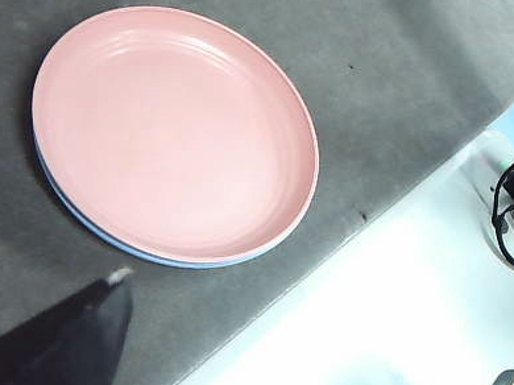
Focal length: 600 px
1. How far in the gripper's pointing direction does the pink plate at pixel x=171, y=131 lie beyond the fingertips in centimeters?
Around 31.1 centimetres
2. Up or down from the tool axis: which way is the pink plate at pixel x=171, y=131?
Down
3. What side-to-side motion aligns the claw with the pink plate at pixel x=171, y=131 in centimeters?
Left by 12.5 centimetres
